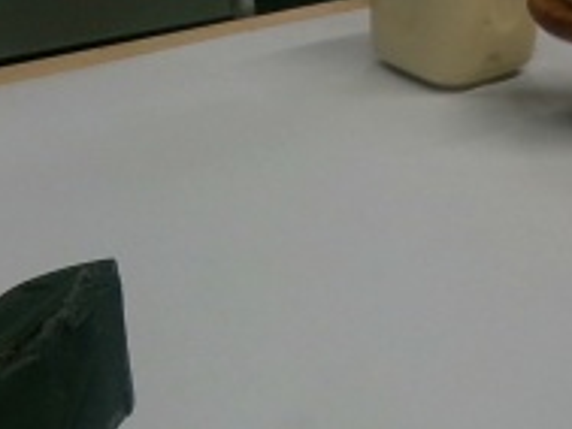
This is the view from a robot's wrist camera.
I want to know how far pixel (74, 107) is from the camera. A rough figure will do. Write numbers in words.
Fifteen inches
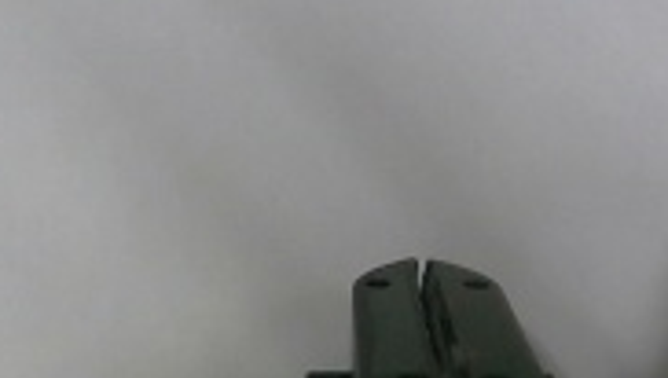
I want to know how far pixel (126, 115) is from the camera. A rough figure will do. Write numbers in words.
Five inches
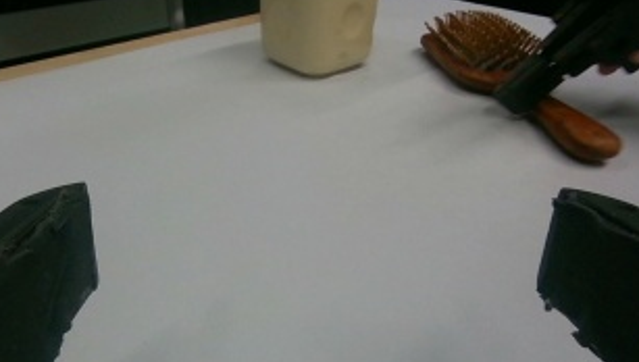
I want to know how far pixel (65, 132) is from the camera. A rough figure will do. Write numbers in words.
Eleven inches
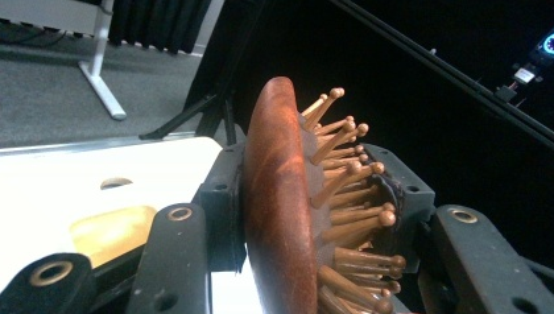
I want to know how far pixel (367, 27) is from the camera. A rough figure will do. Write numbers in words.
Forty-one inches
